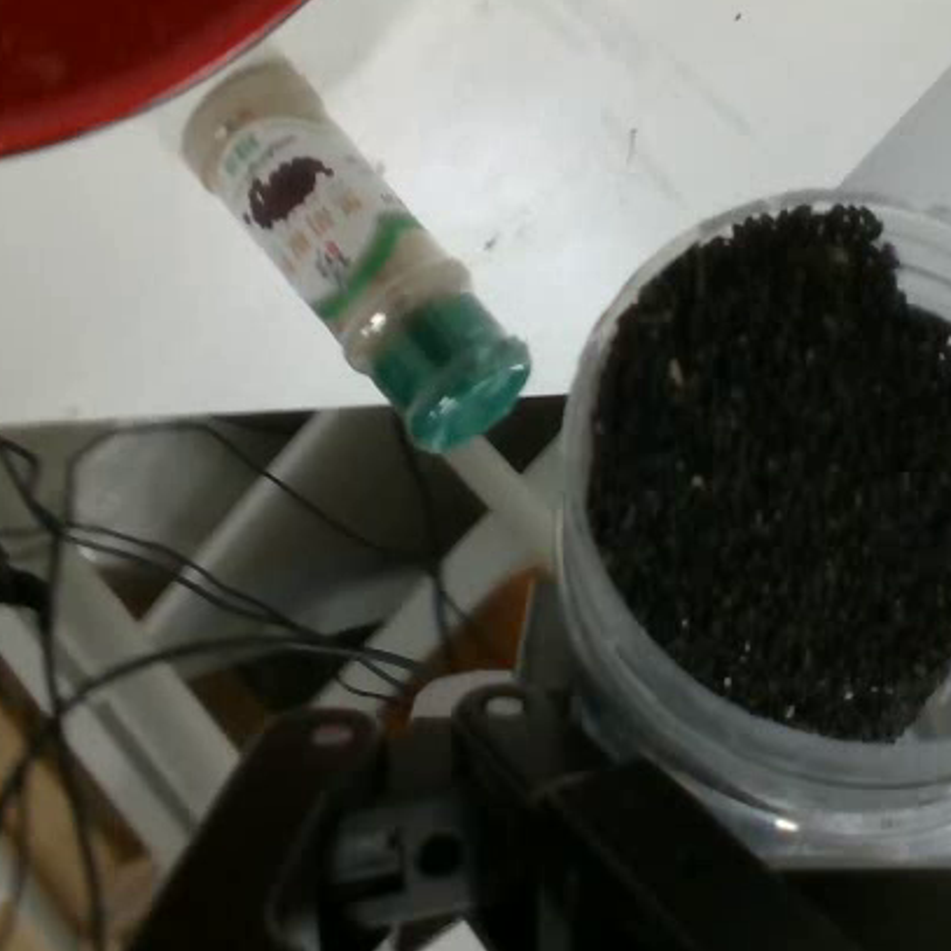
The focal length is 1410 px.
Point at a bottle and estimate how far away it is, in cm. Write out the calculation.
Location: (265, 146)
Endpoints: (303, 298), (408, 213)
Size in pixels = √((408 - 303)² + (298 - 213)²) = 135 px
Actual size ≈ 3.4 cm
Depth = focal length · actual size / size in pixels = 1410 · 3.4 / 135 = 35.5 cm
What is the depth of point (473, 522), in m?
1.503
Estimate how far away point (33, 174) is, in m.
0.337
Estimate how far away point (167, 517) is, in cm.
156.9
